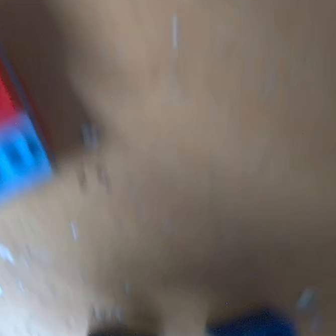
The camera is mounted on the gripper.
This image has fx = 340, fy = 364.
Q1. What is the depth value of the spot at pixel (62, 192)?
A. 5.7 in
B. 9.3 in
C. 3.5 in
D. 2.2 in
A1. A

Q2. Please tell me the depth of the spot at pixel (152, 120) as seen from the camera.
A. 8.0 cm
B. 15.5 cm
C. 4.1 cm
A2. B

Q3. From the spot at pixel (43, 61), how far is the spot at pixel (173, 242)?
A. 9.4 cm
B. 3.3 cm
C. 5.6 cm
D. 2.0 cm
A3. A

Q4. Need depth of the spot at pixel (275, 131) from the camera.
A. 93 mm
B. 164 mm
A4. B

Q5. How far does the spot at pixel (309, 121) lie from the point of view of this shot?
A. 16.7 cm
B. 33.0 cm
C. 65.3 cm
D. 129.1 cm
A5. A

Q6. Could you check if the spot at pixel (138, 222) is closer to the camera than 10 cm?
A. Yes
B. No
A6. B

